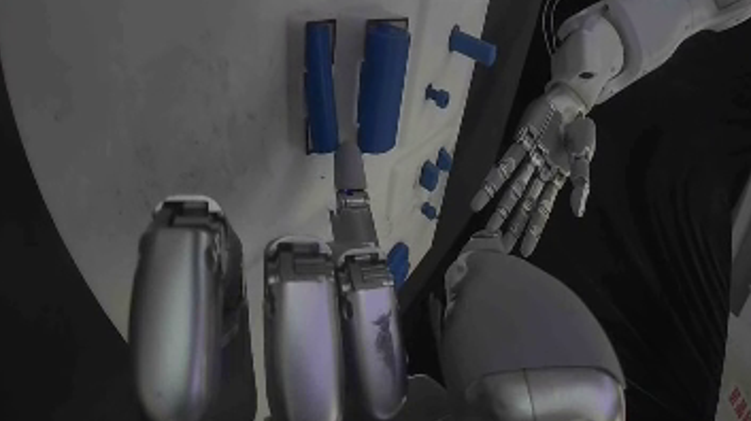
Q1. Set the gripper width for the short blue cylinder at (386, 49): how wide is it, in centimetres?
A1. around 2.6 cm

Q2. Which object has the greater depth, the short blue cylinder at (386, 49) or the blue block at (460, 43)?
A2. the blue block

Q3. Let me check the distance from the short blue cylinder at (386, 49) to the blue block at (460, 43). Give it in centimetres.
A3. around 12.0 cm

